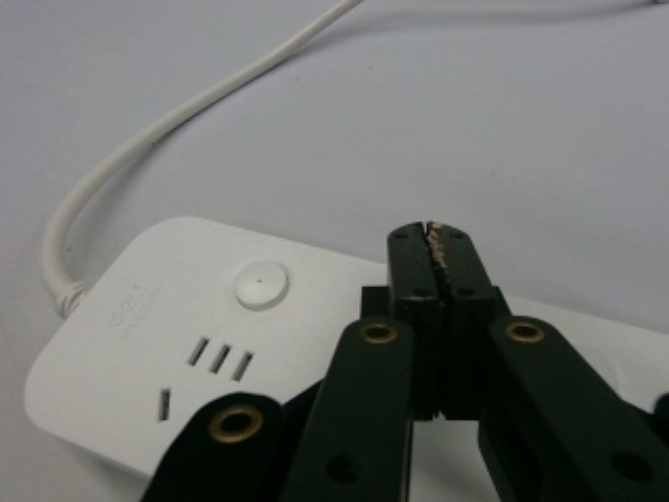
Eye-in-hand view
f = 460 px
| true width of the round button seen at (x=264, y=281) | 0.014 m |
